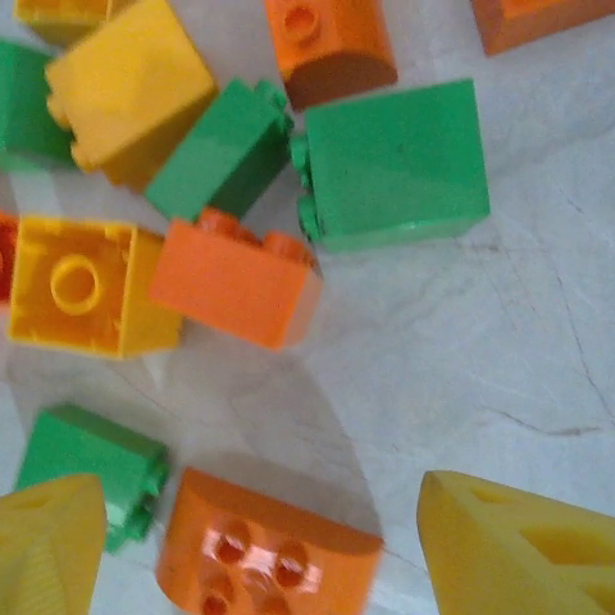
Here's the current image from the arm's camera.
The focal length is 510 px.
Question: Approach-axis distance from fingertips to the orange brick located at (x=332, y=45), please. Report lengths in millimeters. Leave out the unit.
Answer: 69

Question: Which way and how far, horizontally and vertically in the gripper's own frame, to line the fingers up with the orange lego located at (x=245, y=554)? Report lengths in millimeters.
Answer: 3 to the left, then 45 down

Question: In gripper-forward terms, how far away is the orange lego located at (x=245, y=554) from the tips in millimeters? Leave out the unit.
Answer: 23

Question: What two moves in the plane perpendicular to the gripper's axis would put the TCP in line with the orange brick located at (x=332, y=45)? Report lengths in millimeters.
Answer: 18 to the right, then 76 up

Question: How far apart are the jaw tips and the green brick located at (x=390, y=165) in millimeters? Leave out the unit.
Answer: 77

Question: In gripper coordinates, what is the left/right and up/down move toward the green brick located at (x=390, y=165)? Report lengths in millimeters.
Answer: 30 to the right, then 51 up

